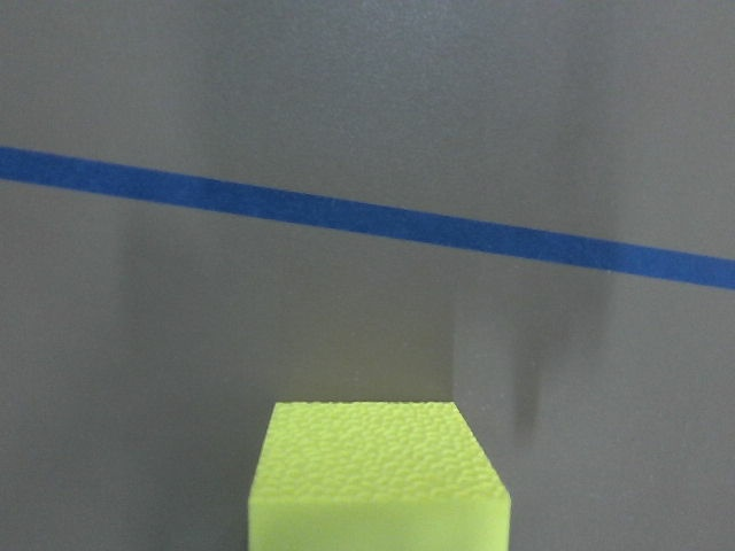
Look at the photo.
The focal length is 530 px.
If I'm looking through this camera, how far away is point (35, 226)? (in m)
about 0.164 metres
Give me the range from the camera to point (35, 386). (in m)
about 0.171 metres
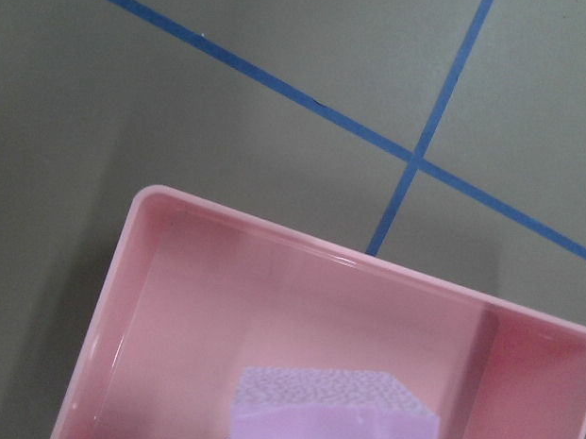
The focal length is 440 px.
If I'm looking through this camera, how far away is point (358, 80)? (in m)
about 0.345 metres
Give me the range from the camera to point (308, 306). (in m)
about 0.336 metres
